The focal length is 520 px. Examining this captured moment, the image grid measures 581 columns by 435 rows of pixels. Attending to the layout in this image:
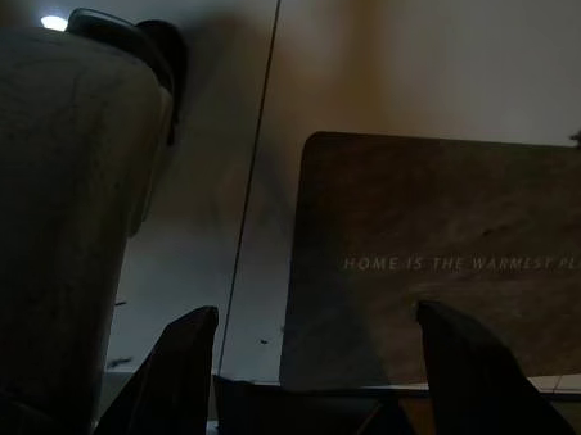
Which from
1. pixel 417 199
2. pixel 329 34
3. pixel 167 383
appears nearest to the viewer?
pixel 167 383

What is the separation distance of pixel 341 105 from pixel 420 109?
3.81 inches

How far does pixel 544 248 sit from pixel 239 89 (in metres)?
0.464

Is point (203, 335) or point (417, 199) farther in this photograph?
point (417, 199)

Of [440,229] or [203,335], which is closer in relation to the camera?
[203,335]

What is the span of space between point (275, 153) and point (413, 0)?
0.724ft

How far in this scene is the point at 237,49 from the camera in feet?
1.843

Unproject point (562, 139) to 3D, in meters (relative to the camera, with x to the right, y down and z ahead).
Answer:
(0.342, -0.098, 0.667)

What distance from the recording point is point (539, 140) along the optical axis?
2.170 feet

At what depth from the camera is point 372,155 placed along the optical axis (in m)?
0.630

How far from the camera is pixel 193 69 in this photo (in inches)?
22.06

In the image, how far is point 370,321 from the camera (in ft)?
2.317

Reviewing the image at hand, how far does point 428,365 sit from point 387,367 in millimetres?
663

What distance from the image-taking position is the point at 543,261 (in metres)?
0.723

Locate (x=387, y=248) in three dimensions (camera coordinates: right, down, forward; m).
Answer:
(0.126, 0.040, 0.675)

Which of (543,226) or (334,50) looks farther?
(543,226)

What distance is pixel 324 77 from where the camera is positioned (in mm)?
589

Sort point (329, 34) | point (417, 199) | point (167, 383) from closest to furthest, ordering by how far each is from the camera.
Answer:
1. point (167, 383)
2. point (329, 34)
3. point (417, 199)

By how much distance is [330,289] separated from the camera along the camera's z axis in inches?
26.79

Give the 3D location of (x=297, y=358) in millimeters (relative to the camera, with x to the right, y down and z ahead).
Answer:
(10, 194, 705)

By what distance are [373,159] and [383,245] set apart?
115mm

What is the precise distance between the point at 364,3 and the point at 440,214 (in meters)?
0.273

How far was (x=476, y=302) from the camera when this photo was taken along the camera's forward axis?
2.380 feet
